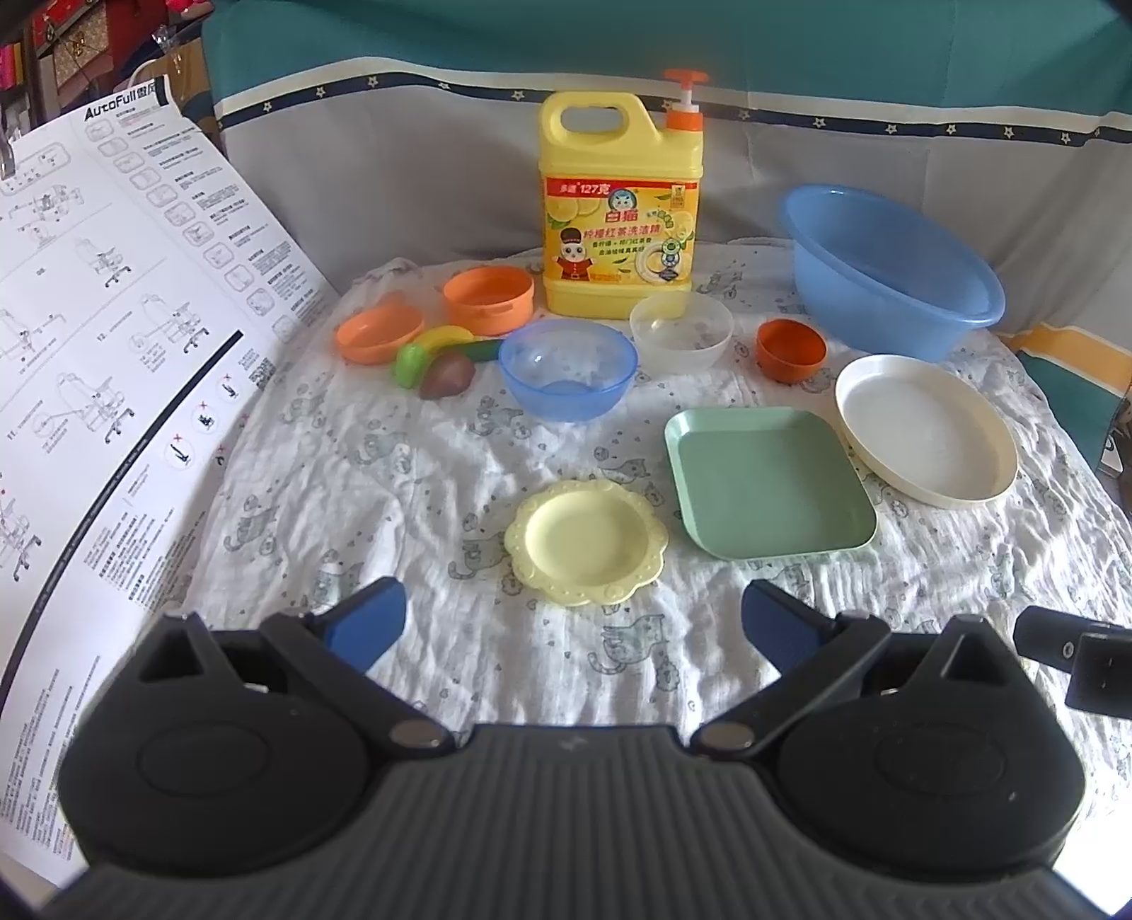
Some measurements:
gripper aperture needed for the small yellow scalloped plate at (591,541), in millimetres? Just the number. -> 101
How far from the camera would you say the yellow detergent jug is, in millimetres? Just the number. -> 432
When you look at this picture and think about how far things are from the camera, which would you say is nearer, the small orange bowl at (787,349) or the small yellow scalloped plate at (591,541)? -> small yellow scalloped plate
